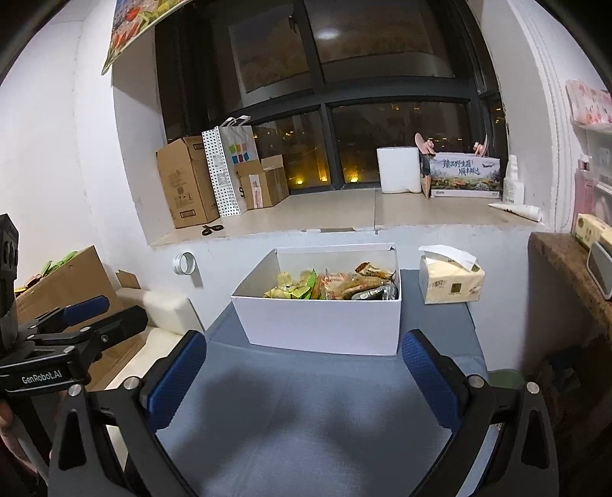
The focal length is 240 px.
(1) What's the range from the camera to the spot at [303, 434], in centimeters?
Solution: 26.7 centimeters.
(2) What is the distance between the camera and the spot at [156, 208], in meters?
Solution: 0.916 meters.
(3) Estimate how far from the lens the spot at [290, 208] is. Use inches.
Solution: 35.3 inches.
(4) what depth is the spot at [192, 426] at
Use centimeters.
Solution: 28.4 centimeters.
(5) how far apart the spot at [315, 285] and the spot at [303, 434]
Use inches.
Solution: 11.4 inches.
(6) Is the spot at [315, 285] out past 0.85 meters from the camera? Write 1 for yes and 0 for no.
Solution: 0
